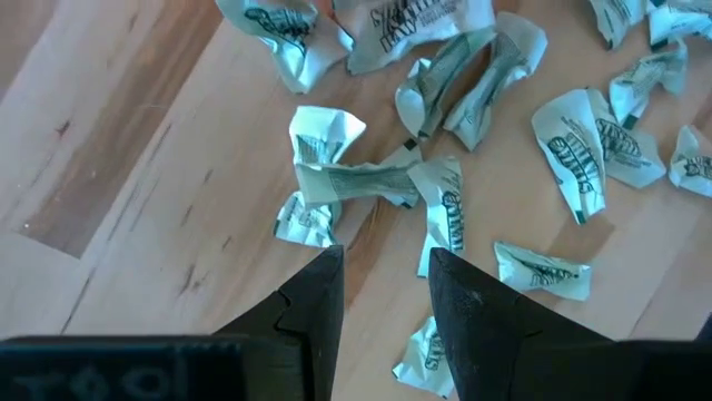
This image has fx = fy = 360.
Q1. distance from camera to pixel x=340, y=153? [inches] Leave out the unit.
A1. 5.2

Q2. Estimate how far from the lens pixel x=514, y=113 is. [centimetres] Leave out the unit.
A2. 16.2

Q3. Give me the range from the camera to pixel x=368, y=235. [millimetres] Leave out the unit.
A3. 155

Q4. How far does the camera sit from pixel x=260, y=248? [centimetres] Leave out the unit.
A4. 14.5

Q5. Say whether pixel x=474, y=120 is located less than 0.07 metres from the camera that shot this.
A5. nope

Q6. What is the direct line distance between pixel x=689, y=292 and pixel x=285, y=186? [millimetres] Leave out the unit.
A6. 238

